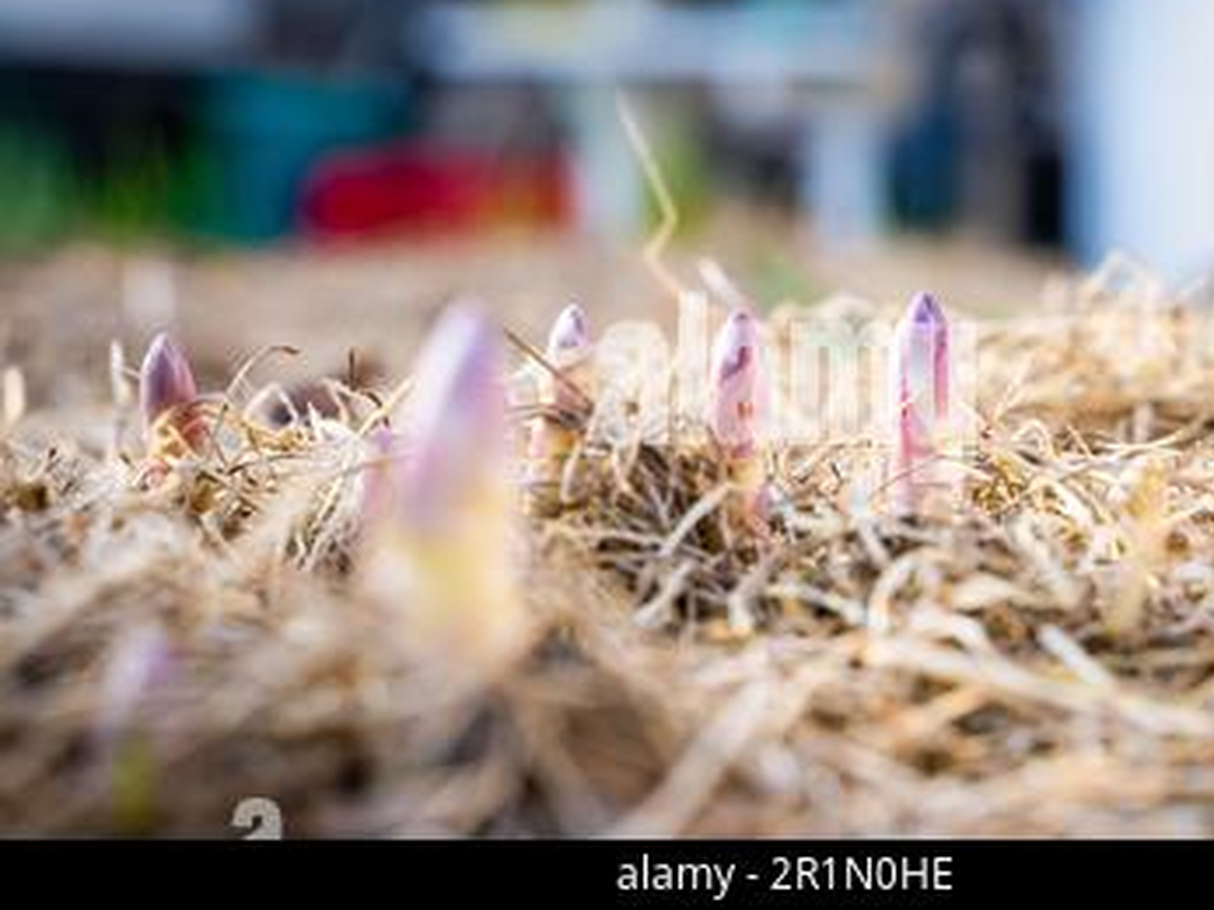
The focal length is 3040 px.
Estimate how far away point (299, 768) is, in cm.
125.1
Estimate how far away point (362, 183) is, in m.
3.703
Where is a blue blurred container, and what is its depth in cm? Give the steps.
Position in the image: (285, 141)
Edge pixels: (208, 222), (400, 82)
Span in pixels = √((400 - 208)² + (222 - 82)²) = 238 px
Physical span ≈ 30.6 cm
Distance from the camera = focal length × physical span / span in pixels = 3040 × 30.6 / 238 = 390.9 cm
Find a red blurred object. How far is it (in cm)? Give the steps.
Position in the image: (432, 194)
Edge pixels: (302, 197), (568, 190)
Span in pixels = √((568 - 302)² + (197 - 190)²) = 266 px
Physical span ≈ 32.3 cm
Distance from the camera = focal length × physical span / span in pixels = 3040 × 32.3 / 266 = 369.1 cm
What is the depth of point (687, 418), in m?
1.397
